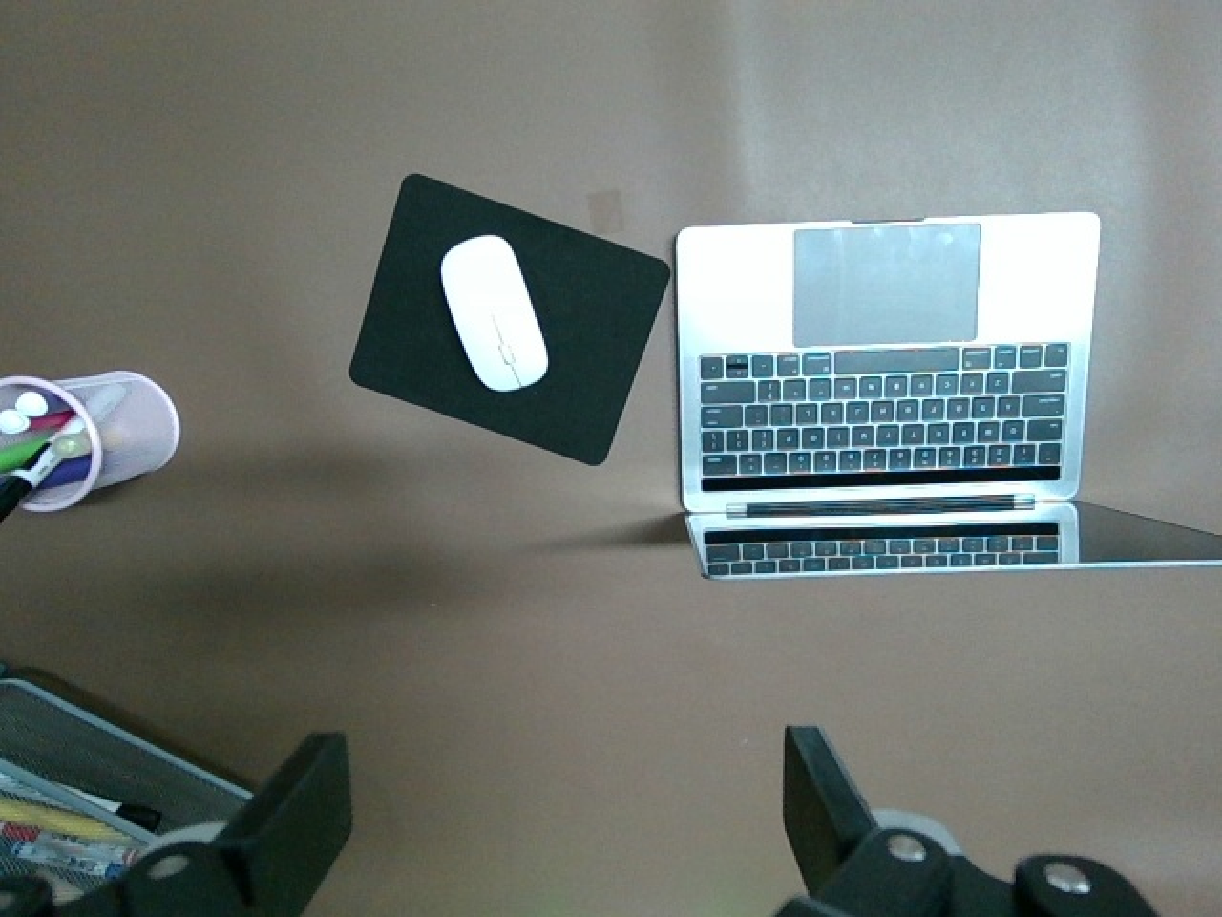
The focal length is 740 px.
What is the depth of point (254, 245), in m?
0.55
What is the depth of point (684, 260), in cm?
53.2
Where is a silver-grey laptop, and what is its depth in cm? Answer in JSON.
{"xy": [884, 373], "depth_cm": 54.4}
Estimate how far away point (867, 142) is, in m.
0.52
